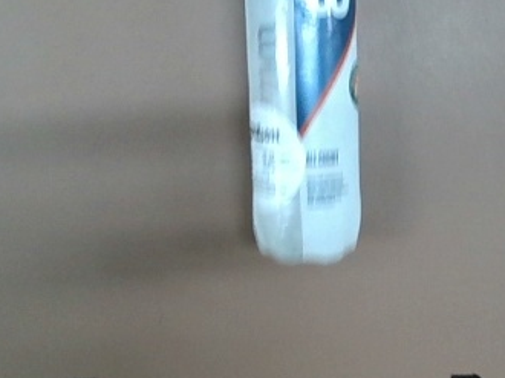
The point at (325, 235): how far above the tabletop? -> 7.0 centimetres
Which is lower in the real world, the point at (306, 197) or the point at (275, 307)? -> the point at (275, 307)
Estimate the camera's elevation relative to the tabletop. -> 44.1 centimetres
